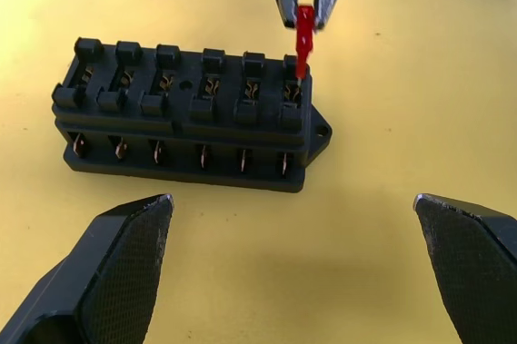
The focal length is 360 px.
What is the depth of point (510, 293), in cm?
6.5
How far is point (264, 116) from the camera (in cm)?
13.2
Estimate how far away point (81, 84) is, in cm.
13.9
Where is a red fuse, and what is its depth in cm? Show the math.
Location: (304, 40)
Edges: (303, 78), (305, 5)
Apparent size = √((305 − 303)² + (78 − 5)²) = 73 px
True size ≈ 2.4 cm
Distance = focal length × true size ÷ apparent size = 360 × 2.4 ÷ 73 = 11.8 cm
